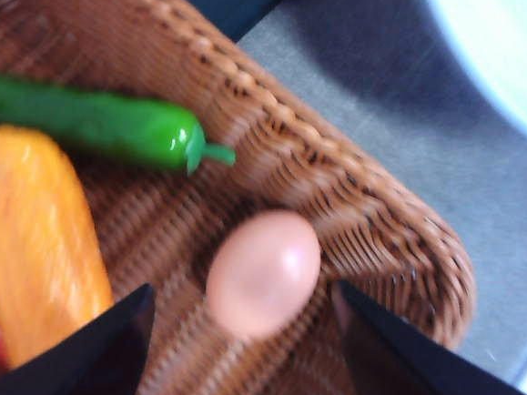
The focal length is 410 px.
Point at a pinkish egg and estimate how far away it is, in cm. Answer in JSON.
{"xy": [264, 270], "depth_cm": 17.3}
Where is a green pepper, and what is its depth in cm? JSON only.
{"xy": [146, 132], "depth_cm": 18.2}
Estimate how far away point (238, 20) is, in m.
0.238
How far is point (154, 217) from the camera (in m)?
0.212
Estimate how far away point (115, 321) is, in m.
0.099
